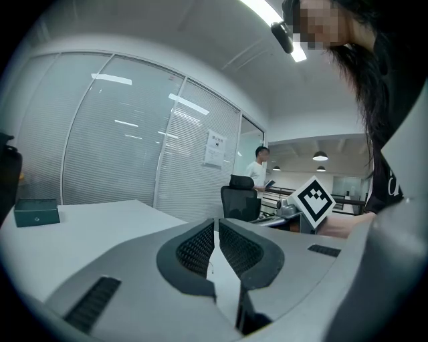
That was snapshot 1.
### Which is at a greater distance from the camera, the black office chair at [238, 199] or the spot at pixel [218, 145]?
spot at pixel [218, 145]

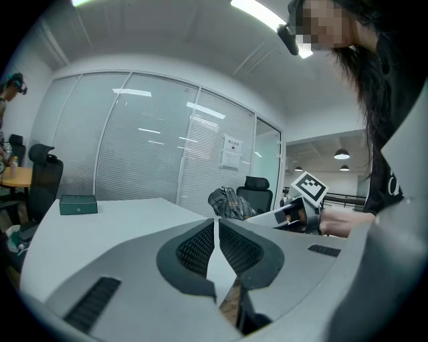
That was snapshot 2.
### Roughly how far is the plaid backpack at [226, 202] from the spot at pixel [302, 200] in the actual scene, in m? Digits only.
0.14

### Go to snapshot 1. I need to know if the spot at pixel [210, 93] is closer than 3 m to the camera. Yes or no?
yes

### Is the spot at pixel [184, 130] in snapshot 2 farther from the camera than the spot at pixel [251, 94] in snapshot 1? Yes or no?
no

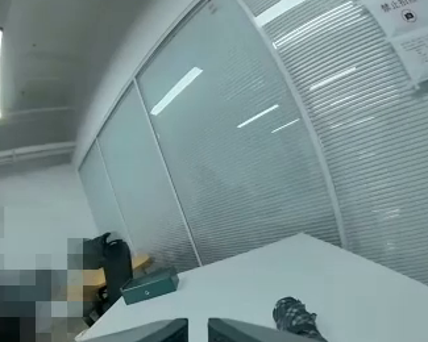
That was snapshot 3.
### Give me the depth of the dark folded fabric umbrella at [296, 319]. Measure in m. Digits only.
0.27

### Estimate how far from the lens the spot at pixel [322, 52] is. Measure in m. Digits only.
0.85

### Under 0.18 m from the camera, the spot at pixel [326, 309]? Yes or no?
no

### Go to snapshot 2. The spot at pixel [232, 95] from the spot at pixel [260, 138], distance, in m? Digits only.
0.90

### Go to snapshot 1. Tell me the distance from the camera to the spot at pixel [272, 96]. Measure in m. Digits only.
2.09

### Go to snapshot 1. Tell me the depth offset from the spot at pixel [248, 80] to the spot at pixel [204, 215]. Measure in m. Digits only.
-0.44

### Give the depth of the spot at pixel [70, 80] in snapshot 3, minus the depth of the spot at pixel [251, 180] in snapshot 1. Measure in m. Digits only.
1.20

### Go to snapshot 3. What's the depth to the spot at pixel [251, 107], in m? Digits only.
1.09

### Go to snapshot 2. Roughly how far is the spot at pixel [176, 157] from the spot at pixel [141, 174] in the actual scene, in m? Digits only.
0.45

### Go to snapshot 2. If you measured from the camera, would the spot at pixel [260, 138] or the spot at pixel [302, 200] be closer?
spot at pixel [302, 200]

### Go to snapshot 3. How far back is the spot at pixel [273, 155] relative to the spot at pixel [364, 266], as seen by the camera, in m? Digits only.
0.61

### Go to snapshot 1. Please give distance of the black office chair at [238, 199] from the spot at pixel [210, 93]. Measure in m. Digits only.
1.51

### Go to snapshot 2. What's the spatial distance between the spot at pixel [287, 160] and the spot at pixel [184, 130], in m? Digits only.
4.45

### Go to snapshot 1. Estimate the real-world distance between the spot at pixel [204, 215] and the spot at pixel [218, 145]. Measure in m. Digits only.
0.97

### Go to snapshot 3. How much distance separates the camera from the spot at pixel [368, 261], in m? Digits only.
0.47

